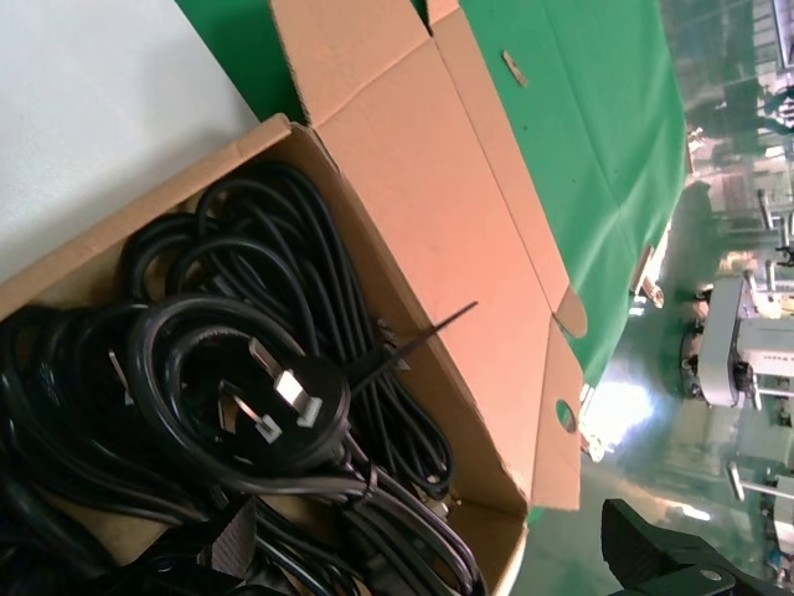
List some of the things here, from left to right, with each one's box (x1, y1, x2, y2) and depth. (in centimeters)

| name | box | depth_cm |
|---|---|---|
| brown cardboard box | [0, 0, 586, 594] | 25.5 |
| black power cable | [0, 459, 115, 596] | 14.1 |
| black power cable | [0, 304, 212, 524] | 14.4 |
| white board | [0, 0, 257, 281] | 17.8 |
| black power cable | [122, 163, 454, 498] | 19.6 |
| black power cable | [127, 294, 486, 596] | 20.0 |

